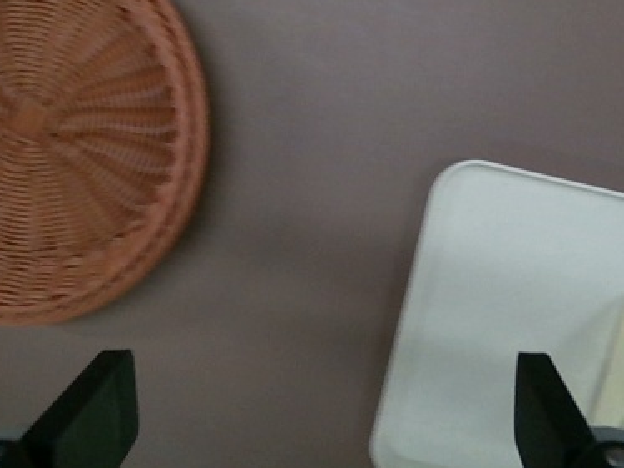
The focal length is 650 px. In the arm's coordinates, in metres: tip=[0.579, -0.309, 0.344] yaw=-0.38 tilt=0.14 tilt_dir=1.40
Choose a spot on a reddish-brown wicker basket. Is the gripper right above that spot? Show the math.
Reddish-brown wicker basket: pixel (10, 114)
Going straight down, the gripper lands at: (374, 208)
Gap right in the picture ≈ -0.278 m
Gap up in the picture ≈ 0.078 m
Picture right, in the arm's axes = (cos(yaw), sin(yaw)) = (cos(-0.38), sin(-0.38)) = (0.929, -0.371)
Picture up, in the arm's axes = (-sin(yaw), cos(yaw)) = (0.371, 0.929)
Move = gap right × picture right + gap up × picture up = -0.278 × (0.929, -0.371) + 0.078 × (0.371, 0.929) = (-0.229, 0.176) m
Goal = tip + move = (0.579, -0.309) + (-0.229, 0.176) = (0.350, -0.133) m
Distance to move = √((-0.229)² + 0.176²) = 0.289 m
Lined up (within 0.02 m)? 0.289 ≥ 0.02, so no
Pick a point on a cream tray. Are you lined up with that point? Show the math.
Cream tray: pixel (508, 297)
Going straight down, the gripper lands at: (374, 208)
Gap right in the picture ≈ 0.104 m
Gap up in the picture ≈ -0.072 m
Picture right, in the arm's axes = (cos(yaw), sin(yaw)) = (cos(-0.38), sin(-0.38)) = (0.929, -0.371)
Picture up, in the arm's axes = (-sin(yaw), cos(yaw)) = (0.371, 0.929)
Move = gap right × picture right + gap up × picture up = 0.104 × (0.929, -0.371) + (-0.072) × (0.371, 0.929) = (0.070, -0.105) m
Goal = tip + move = (0.579, -0.309) + (0.070, -0.105) = (0.649, -0.414) m
Distance to move = √(0.070² + (-0.105)²) = 0.126 m
Lined up (within 0.02 m)? 0.126 ≥ 0.02, so no
